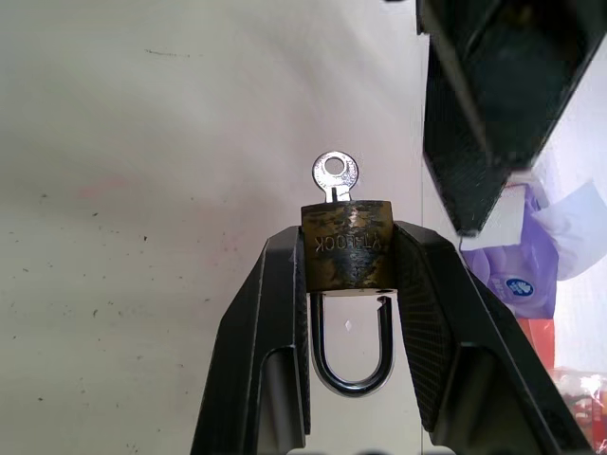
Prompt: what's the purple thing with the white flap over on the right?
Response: it looks like a purple plastic packet, maybe a pack of wipes or tissues.

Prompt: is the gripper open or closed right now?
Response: closed around an object

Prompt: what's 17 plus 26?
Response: it's 43

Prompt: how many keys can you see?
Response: there's just one key.

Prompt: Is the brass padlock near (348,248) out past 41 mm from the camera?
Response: yes

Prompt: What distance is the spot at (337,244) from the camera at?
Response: 91 mm from the camera.

